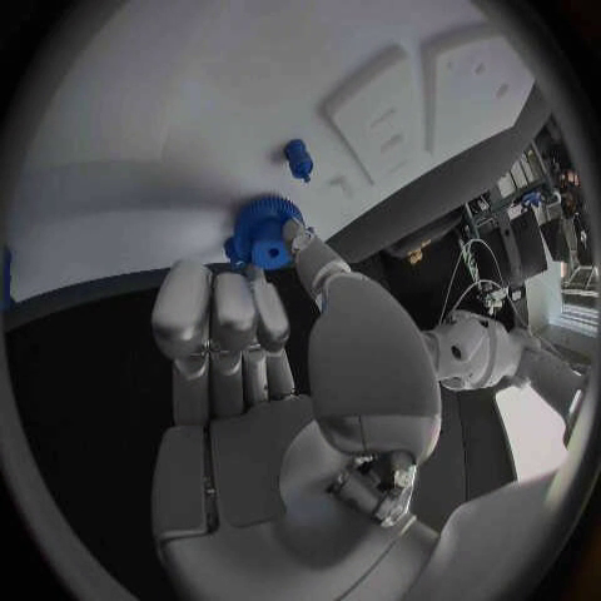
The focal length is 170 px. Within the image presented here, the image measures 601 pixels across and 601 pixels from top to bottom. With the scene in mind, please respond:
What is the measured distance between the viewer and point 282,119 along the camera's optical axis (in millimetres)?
67

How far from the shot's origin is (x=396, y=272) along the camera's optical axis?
237.7cm

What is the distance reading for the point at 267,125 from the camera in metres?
0.067

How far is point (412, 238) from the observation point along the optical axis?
3.427 feet

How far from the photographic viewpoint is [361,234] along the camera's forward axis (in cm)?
32.8

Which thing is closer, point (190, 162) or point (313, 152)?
point (190, 162)

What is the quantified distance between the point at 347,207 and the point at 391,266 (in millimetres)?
2691

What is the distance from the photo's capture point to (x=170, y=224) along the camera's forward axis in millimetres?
96

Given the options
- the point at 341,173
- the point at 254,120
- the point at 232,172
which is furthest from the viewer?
the point at 341,173

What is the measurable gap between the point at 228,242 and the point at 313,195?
0.085 meters

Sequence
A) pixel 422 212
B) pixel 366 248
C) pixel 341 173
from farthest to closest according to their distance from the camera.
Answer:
pixel 366 248 > pixel 422 212 > pixel 341 173

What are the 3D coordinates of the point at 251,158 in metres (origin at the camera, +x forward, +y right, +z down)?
(0.083, -0.026, -0.065)

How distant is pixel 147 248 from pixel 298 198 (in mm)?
130

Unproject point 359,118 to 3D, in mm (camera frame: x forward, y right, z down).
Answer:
(71, 36, -82)

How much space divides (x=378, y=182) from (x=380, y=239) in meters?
0.340

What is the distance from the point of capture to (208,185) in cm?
8.6

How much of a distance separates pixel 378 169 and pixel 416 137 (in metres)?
0.041

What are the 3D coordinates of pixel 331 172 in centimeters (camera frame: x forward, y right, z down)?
(11.9, 2.8, -8.1)

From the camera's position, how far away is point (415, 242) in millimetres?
1049

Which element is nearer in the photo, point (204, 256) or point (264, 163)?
point (264, 163)

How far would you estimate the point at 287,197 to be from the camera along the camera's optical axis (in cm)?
13.0

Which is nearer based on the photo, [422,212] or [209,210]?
[209,210]

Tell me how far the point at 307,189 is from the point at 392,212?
0.221m
